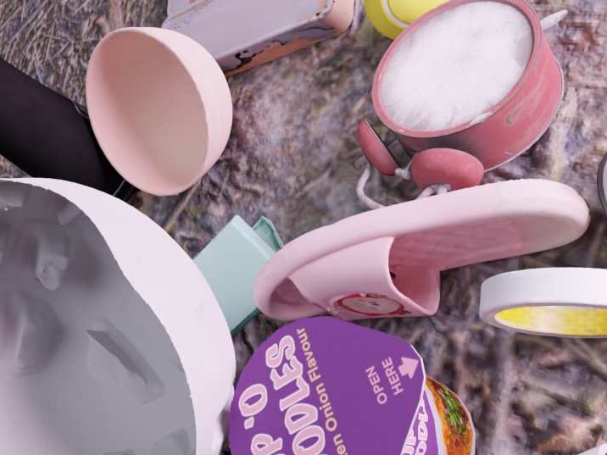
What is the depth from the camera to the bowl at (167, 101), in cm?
70.4
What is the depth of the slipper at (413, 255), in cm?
49.8
